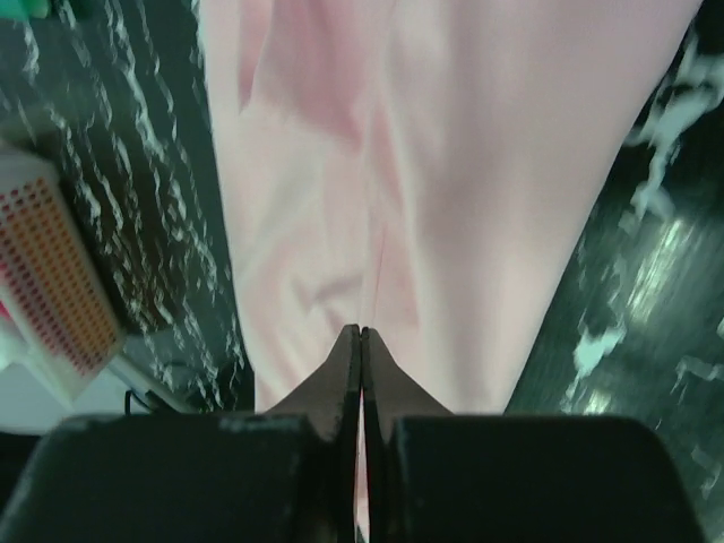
Give me the range from the camera to point x=580, y=223. -> 16.3 centimetres.
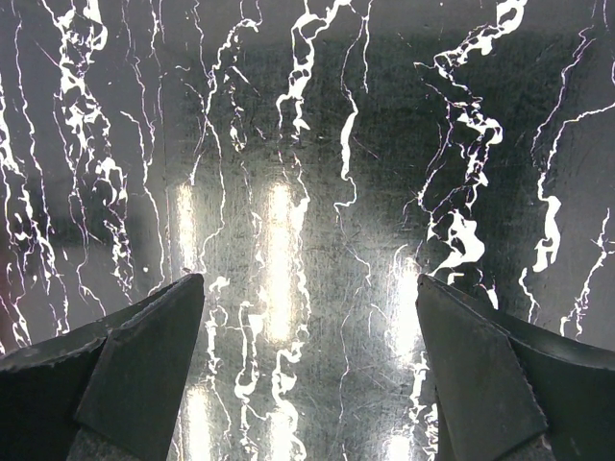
Give me the range from the camera to point x=189, y=192. -> 32.7 centimetres.
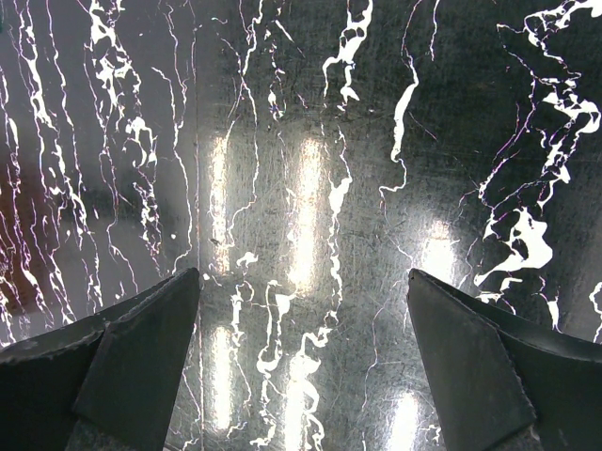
Give me the range from the camera to point x=57, y=231. -> 41.4 centimetres.
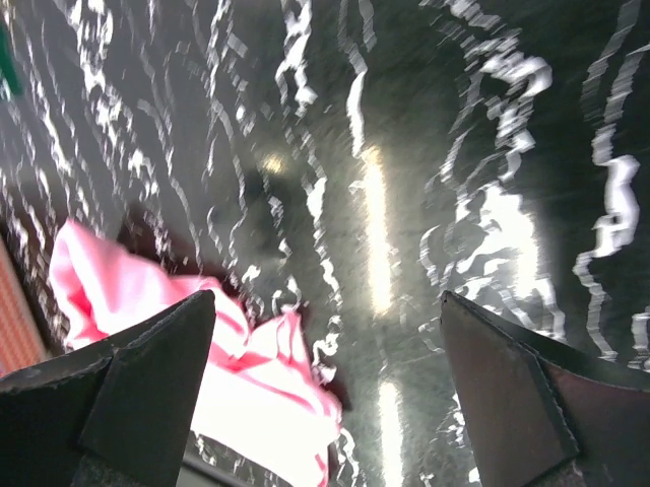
Give me the range from the camera to point x=565, y=121. -> 19.7 centimetres.
